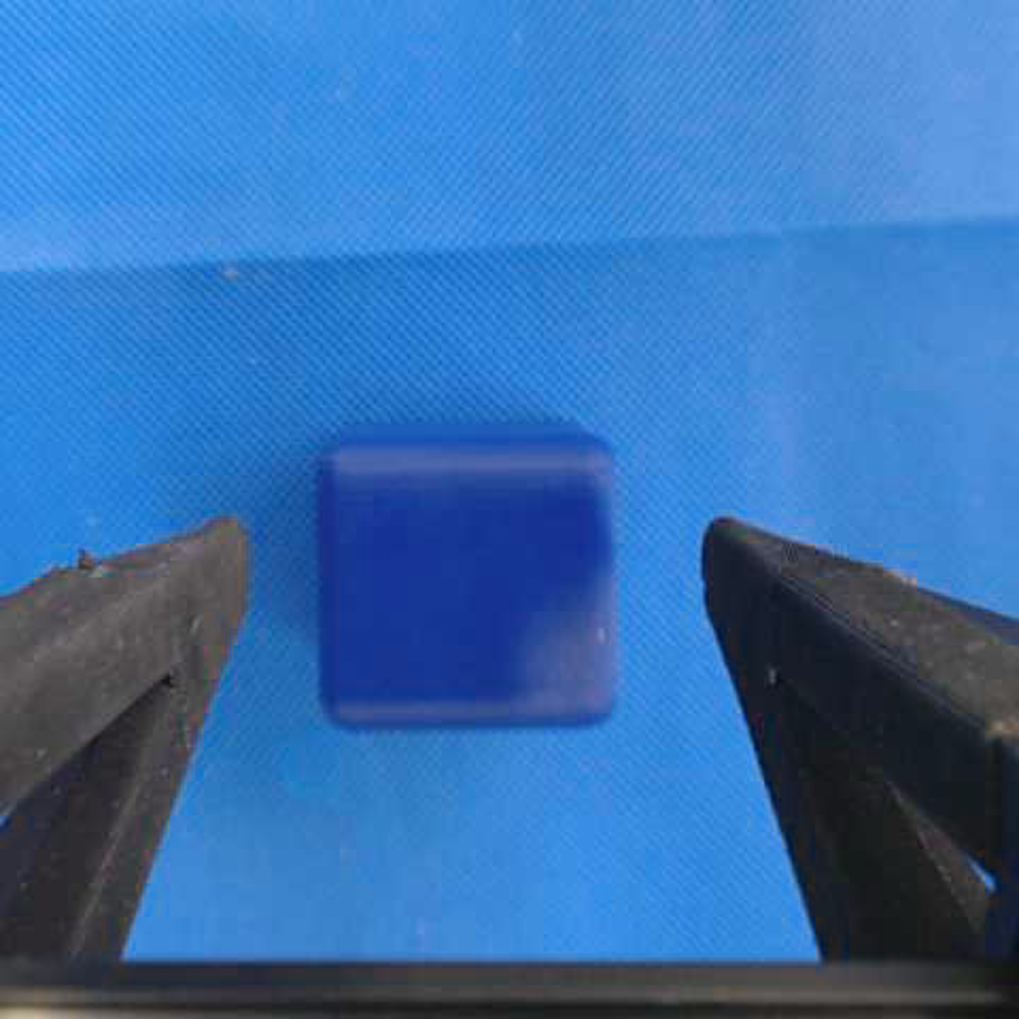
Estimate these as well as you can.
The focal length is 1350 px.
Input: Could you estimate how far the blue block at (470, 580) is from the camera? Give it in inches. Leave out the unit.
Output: 7.2
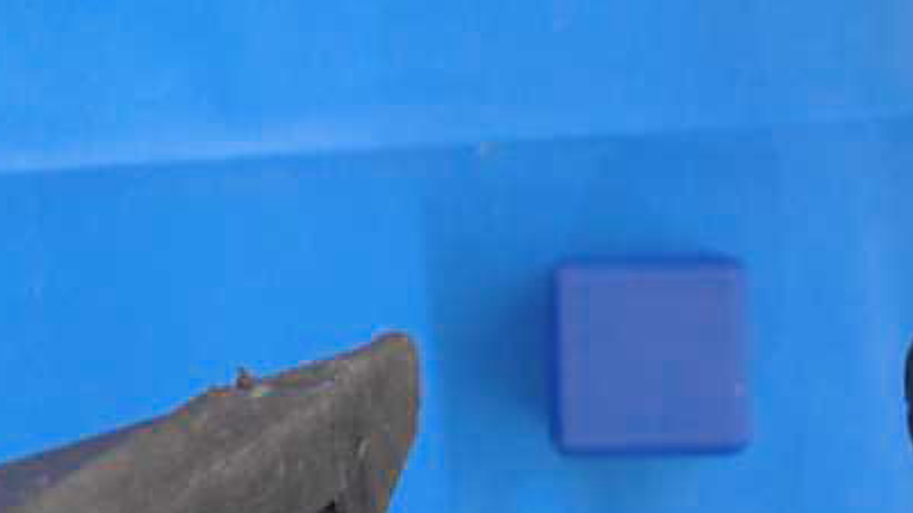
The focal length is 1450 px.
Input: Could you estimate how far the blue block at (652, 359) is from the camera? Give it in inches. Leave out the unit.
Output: 11.5
